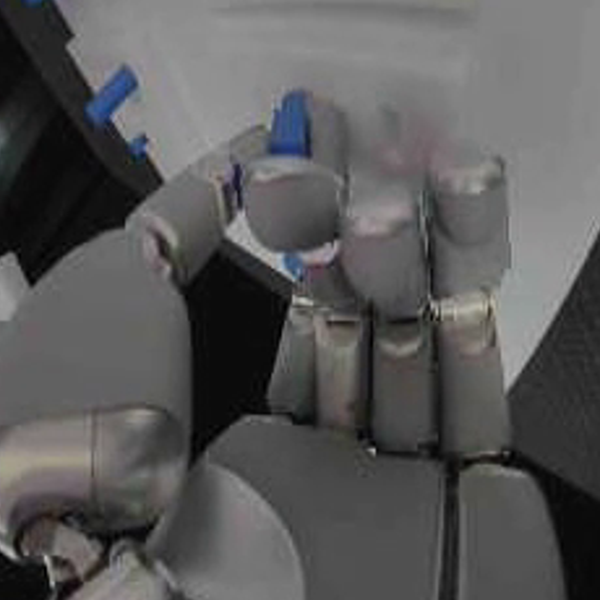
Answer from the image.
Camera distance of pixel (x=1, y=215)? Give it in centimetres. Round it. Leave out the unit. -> 97
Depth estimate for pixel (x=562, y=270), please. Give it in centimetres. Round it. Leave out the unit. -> 12
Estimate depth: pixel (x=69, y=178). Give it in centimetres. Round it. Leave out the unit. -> 112
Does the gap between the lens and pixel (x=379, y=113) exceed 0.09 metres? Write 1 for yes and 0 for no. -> 1
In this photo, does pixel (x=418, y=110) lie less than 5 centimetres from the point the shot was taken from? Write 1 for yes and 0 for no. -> 0
